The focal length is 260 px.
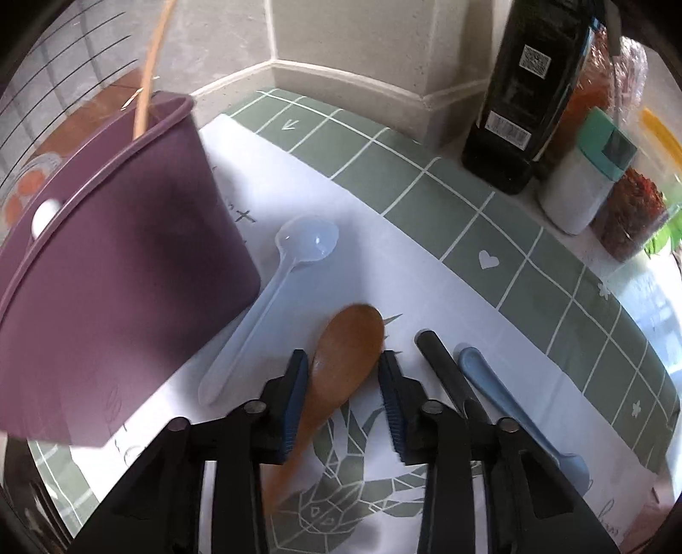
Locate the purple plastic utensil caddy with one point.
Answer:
(115, 273)

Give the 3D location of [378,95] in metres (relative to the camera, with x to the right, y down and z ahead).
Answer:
(0.030, -0.159, 0.172)

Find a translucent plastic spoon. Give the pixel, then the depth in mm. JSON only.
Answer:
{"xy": [273, 294], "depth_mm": 145}

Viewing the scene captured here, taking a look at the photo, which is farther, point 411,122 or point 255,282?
point 411,122

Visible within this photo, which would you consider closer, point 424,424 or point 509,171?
point 424,424

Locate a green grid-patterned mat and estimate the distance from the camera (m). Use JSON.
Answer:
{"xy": [426, 188], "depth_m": 0.167}

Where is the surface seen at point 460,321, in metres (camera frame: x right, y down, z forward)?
(0.068, 0.019, 0.138)

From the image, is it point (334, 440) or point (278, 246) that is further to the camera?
point (278, 246)

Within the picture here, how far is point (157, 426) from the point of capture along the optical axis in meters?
0.108

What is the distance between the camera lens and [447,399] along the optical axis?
119 mm

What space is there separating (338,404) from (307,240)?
0.097 meters

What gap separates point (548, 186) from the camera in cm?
16.7

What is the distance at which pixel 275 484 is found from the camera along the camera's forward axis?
96 millimetres

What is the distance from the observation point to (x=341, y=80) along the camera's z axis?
0.597ft

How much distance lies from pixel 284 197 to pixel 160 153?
0.408 ft

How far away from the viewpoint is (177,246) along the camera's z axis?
0.263 feet

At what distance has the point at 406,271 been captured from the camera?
15.1cm

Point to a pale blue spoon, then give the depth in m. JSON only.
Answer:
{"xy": [503, 392], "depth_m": 0.117}

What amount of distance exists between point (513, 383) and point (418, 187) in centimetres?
14.1

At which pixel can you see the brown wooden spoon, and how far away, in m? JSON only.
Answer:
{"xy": [341, 358], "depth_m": 0.120}

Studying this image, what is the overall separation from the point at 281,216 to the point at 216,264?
78 millimetres

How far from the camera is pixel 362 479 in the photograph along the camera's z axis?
10.3 centimetres
